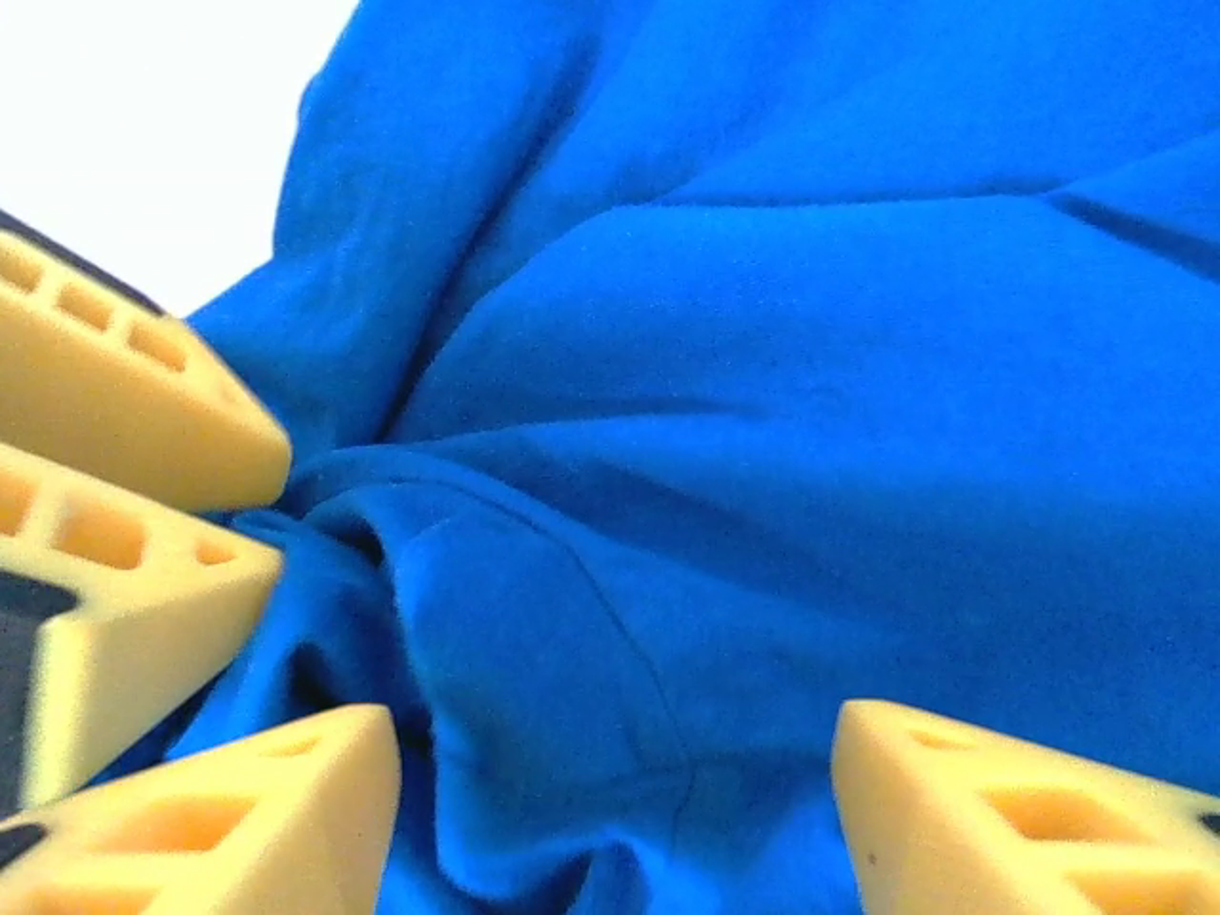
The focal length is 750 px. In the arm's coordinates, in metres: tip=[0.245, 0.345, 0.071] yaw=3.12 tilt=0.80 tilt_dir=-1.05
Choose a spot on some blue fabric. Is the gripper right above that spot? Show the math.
Blue fabric: pixel (734, 363)
Where the gripper would land: (680, 721)
Gap right in the picture ≈ 0.010 m
Gap up in the picture ≈ 0.055 m
Picture right, in the arm's axes = (cos(yaw), sin(yaw)) = (cos(3.12), sin(3.12)) = (-1.000, 0.022)
Picture up, in the arm's axes = (-sin(yaw), cos(yaw)) = (-0.022, -1.000)
Move = gap right × picture right + gap up × picture up = 0.010 × (-1.000, 0.022) + 0.055 × (-0.022, -1.000) = (-0.011, -0.055) m
Target = tip + move = (0.245, 0.345) + (-0.011, -0.055) = (0.234, 0.290) m
Distance to move = √((-0.011)² + (-0.055)²) = 0.056 m
Lined up (within 0.02 m)? 0.056 ≥ 0.02, so no
